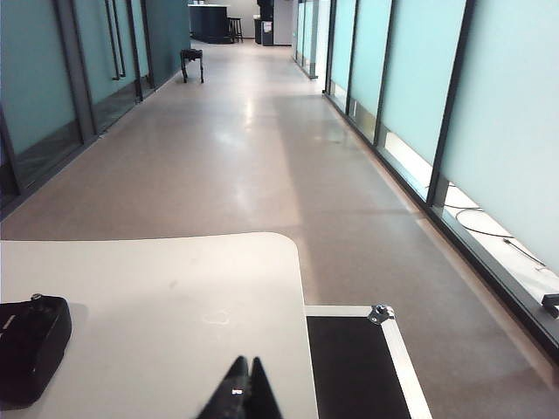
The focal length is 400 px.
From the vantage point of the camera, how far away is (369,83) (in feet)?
11.305

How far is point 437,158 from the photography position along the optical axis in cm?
220.0

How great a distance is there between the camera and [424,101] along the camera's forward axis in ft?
7.809

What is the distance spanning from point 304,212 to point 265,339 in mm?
1893

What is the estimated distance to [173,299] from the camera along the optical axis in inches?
18.39

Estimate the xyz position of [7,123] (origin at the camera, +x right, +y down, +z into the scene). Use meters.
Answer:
(-1.536, -0.470, 2.206)

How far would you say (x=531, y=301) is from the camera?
1541mm

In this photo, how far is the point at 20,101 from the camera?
7.656 feet

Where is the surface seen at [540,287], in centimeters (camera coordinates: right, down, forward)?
(103.5, 32.1, 161.5)

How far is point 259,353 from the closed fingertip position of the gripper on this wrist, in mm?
321

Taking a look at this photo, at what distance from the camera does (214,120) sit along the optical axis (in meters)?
4.142

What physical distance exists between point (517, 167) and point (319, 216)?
1015mm

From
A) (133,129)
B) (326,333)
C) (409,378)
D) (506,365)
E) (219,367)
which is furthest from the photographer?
(133,129)

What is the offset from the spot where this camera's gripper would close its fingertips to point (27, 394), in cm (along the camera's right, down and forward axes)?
(-20.7, 11.9, 23.8)

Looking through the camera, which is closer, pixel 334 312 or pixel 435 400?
pixel 334 312

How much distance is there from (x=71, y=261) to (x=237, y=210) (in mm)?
1770

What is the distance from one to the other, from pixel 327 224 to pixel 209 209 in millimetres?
692

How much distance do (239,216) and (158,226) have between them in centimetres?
43.6

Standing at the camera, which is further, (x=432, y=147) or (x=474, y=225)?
(x=432, y=147)

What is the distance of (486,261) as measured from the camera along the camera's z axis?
1.776 metres

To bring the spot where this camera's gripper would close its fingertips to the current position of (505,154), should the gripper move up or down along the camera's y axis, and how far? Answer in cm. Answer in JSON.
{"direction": "up", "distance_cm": 25.8}

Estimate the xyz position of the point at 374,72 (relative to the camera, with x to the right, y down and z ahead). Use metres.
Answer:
(0.750, -1.132, 3.330)

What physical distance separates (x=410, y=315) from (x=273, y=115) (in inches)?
127.17

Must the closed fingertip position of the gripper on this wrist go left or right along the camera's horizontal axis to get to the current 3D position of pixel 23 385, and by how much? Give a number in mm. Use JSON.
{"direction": "left", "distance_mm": 208}

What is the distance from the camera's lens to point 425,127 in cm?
237.8

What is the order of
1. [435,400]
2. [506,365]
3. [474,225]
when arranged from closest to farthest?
1. [435,400]
2. [506,365]
3. [474,225]

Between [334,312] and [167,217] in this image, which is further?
[167,217]
